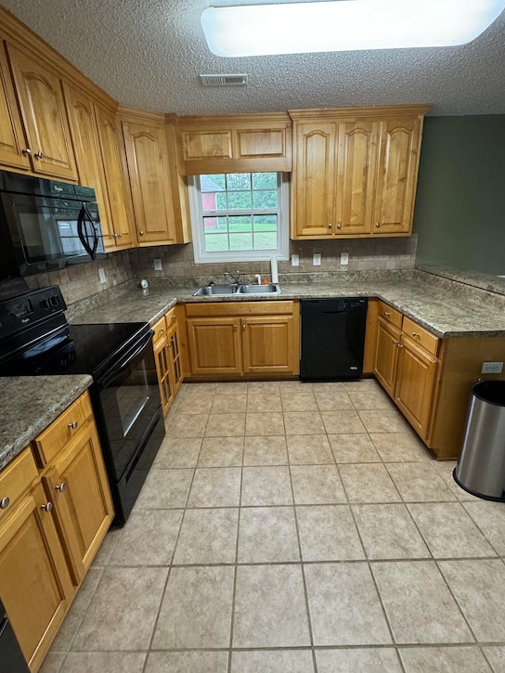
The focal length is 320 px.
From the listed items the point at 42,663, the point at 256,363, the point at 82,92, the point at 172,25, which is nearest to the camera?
the point at 42,663

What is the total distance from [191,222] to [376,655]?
326 cm

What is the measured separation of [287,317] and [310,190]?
3.83ft

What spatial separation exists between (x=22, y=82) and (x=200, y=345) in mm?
2106

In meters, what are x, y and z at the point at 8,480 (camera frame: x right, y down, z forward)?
(-0.71, 0.41, 0.97)

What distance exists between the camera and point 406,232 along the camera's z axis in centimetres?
290

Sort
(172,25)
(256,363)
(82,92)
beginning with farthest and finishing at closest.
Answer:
(256,363)
(82,92)
(172,25)

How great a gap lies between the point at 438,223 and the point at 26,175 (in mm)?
3359

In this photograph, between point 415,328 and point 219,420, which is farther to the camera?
point 219,420

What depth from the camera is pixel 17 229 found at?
4.62ft

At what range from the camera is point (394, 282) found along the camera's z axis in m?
3.23

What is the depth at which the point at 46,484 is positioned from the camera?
1.15 m

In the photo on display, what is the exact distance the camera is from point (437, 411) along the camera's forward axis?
200 centimetres

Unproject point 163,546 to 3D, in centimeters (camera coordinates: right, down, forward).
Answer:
(-43, 102, 164)

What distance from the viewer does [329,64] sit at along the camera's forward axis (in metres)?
1.85

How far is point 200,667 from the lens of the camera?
1207mm

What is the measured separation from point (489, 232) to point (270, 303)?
2.33 meters

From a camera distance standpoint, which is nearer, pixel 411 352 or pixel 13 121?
pixel 13 121

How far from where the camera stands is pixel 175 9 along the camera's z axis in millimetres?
1359

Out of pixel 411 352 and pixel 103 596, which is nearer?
pixel 103 596

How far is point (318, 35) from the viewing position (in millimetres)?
1478

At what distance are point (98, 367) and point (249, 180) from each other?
249 cm

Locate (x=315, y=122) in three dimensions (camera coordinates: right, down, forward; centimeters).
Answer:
(54, -184, 265)
